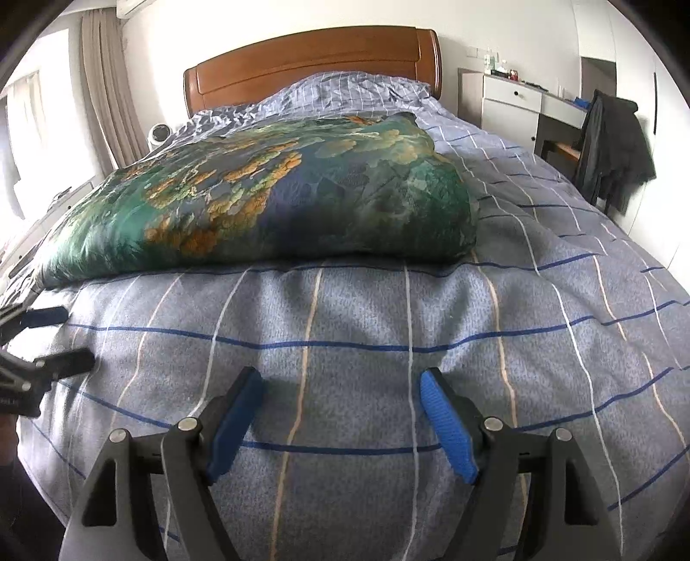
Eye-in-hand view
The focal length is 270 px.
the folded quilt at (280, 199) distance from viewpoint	13 centimetres
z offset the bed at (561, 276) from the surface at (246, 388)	4 centimetres
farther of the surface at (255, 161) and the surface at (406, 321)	The surface at (255, 161)
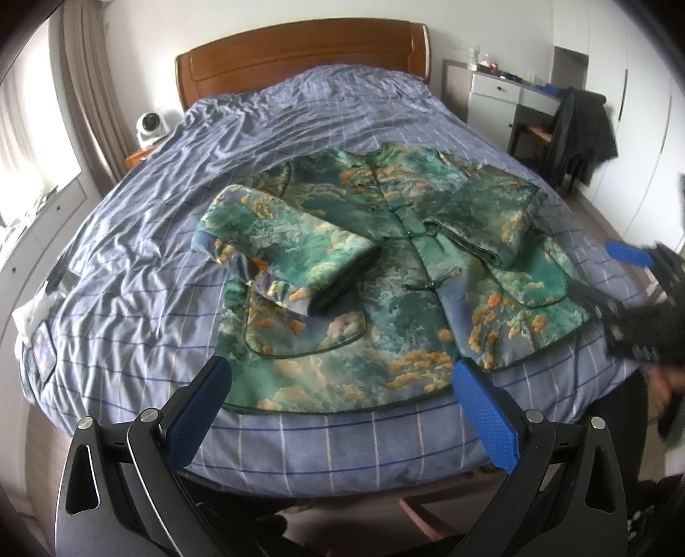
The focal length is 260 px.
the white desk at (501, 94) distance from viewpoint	120 centimetres
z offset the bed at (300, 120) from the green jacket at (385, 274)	63 centimetres
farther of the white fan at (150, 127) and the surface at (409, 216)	The white fan at (150, 127)
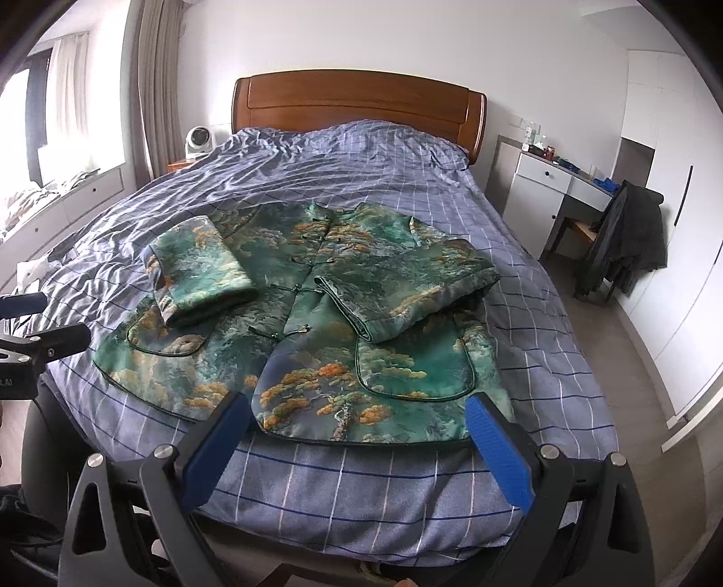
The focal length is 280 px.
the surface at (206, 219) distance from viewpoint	53 centimetres
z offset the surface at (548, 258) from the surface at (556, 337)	150 centimetres
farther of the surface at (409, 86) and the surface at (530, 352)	The surface at (409, 86)
